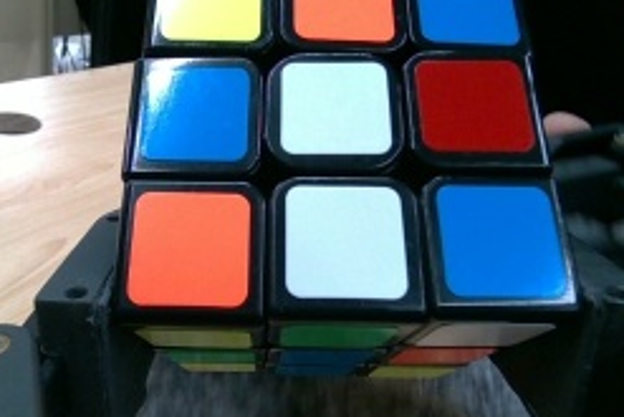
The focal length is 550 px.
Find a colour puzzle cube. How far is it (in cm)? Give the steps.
Location: (342, 248)
Endpoints: (124, 161), (548, 174)
Size in the image = √((548 - 124)² + (174 - 161)²) = 424 px
Actual size ≈ 5.8 cm
Depth = focal length · actual size / size in the image = 550 · 5.8 / 424 = 7.5 cm
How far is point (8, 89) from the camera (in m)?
0.515
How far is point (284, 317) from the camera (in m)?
0.068
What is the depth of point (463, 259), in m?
0.069
